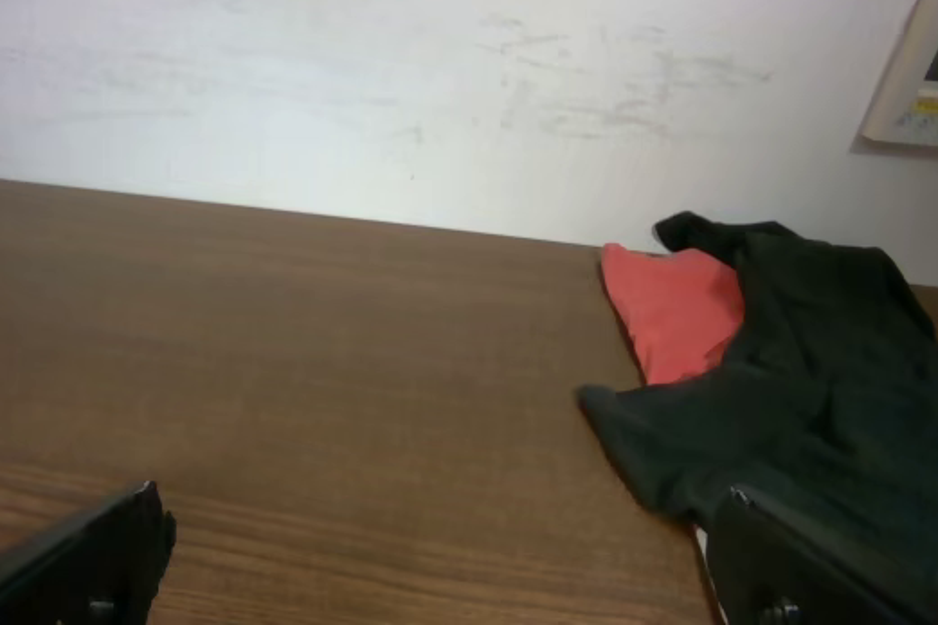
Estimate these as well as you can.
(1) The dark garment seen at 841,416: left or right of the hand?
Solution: right
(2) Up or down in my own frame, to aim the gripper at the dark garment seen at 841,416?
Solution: down
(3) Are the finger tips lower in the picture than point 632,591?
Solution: no
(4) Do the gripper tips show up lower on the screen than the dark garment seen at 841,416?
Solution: yes
